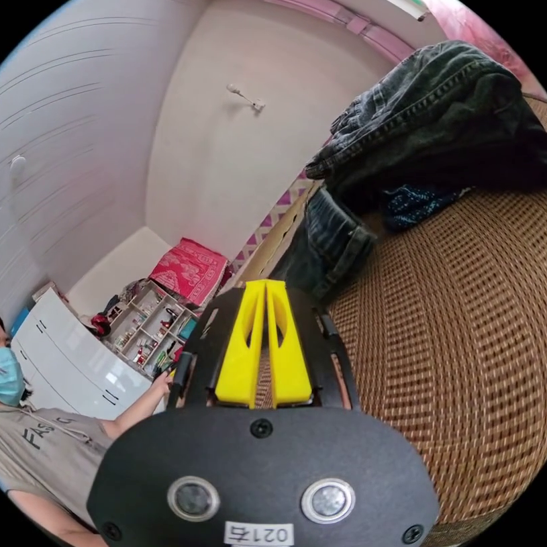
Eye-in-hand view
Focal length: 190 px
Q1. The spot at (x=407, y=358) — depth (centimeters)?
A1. About 20.2 cm.

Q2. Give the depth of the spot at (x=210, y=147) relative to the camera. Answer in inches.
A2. About 68.1 in.

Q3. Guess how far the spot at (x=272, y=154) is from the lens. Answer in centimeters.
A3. About 161.0 cm.

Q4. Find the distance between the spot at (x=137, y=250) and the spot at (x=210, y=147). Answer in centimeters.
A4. About 209.0 cm.

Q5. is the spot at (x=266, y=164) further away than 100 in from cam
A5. No.

